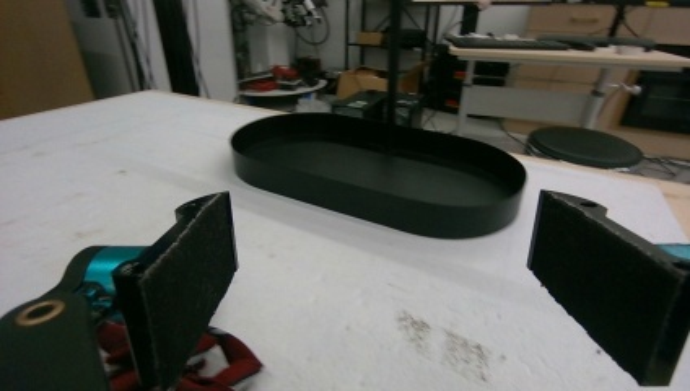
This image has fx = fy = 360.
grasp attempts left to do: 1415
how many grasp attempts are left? 1415 grasp attempts
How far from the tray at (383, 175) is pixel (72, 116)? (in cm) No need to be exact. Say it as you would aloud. forty-nine centimetres
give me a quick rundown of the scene A black oval tray sits on a white, slightly marked table, with the dark gripper jaws on either side in the foreground and some red and white fabric at the lower left. Behind it is a cluttered workspace with a round black stool, shelving and another table.
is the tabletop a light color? Yes, the tabletop is white.
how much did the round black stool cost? Can't tell from the photo.
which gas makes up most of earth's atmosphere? Nitrogen
